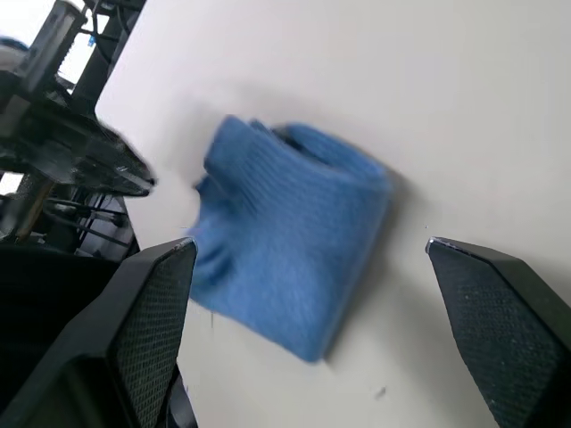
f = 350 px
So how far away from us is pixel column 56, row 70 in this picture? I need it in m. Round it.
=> about 0.16 meters
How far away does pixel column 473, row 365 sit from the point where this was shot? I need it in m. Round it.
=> about 0.08 meters
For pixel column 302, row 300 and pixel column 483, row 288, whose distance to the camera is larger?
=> pixel column 302, row 300
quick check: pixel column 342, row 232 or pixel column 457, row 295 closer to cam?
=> pixel column 457, row 295
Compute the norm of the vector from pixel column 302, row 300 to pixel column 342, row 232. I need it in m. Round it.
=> about 0.03 meters
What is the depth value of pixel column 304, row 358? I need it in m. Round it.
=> about 0.14 meters
